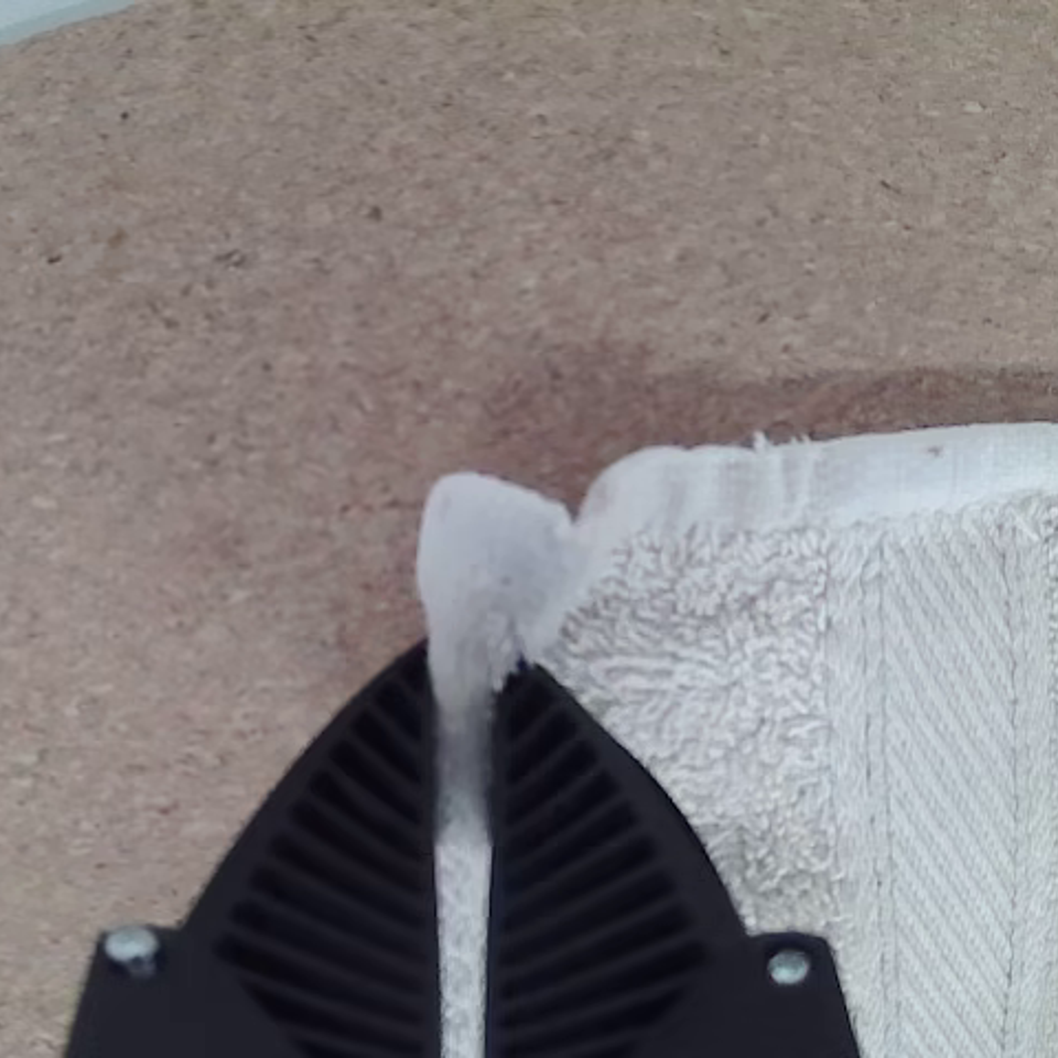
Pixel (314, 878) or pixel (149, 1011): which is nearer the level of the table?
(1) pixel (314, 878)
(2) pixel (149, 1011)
(1)
